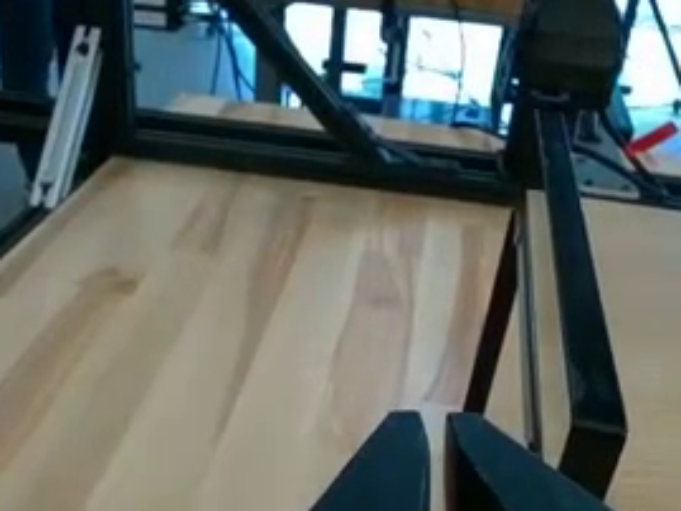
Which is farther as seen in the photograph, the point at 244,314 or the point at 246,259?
the point at 246,259

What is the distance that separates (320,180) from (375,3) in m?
1.040

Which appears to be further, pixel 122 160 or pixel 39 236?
pixel 122 160

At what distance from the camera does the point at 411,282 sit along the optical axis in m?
0.563

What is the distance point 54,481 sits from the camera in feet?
1.216

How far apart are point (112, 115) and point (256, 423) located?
1.209ft

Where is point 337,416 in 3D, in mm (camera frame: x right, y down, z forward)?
(-1, 85, 428)

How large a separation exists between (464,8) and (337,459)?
1.393 meters

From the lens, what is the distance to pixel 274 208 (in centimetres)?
65.2

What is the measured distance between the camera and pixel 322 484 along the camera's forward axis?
382mm

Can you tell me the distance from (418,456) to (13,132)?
0.719 m

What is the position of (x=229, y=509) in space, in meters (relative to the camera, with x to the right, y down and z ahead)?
(-0.050, 0.114, 0.363)

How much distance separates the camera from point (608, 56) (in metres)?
0.605

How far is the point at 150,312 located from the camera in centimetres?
50.2

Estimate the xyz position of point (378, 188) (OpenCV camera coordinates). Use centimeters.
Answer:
(3.2, -5.5, 69.7)

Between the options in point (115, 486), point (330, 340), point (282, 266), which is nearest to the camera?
point (115, 486)

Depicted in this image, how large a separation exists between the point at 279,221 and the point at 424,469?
55.3 cm

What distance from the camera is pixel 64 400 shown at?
16.63 inches

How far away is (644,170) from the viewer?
704 millimetres

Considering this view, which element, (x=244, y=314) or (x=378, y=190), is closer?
(x=244, y=314)

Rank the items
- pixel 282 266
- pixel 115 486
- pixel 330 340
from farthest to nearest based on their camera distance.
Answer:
pixel 282 266 > pixel 330 340 > pixel 115 486

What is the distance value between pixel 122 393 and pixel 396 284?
8.03 inches

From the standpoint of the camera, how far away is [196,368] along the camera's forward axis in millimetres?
455
